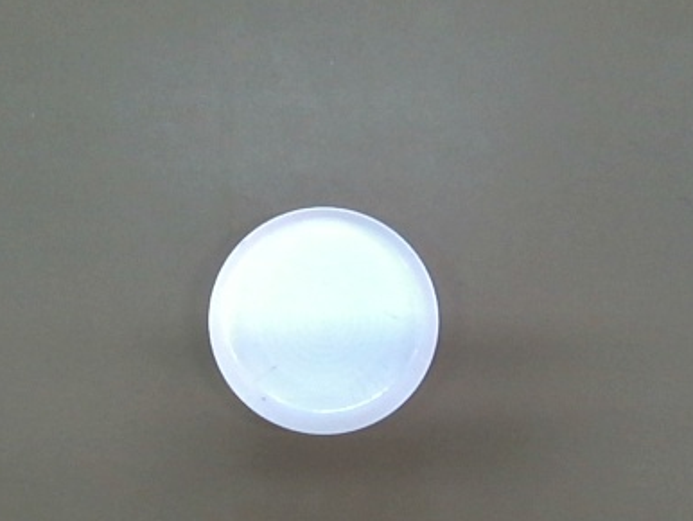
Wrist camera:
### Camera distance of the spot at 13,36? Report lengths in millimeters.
556 millimeters

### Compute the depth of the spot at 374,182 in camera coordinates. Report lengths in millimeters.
566 millimeters

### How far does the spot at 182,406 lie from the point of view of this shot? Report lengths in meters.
0.575 meters

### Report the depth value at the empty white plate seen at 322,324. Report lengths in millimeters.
564 millimeters

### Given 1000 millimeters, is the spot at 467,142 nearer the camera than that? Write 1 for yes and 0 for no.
1

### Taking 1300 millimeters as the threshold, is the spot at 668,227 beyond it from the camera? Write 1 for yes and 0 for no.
0

